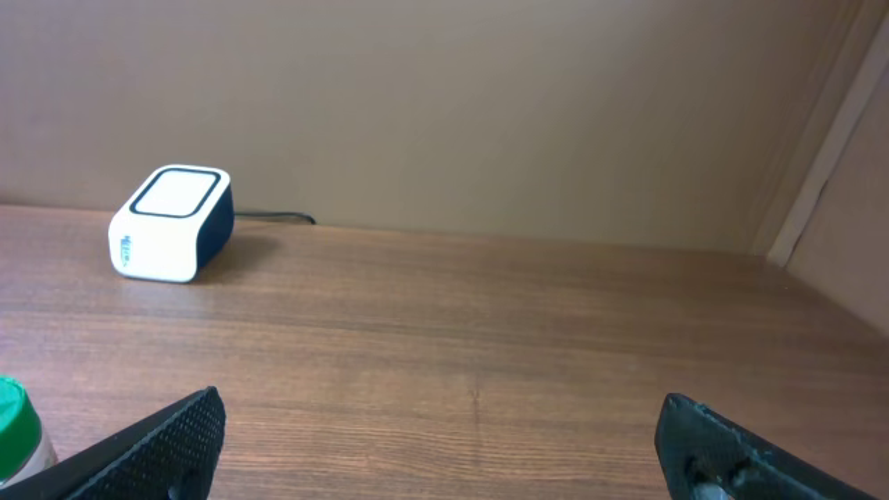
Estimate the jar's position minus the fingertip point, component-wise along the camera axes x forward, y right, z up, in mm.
(110, -189, -56)

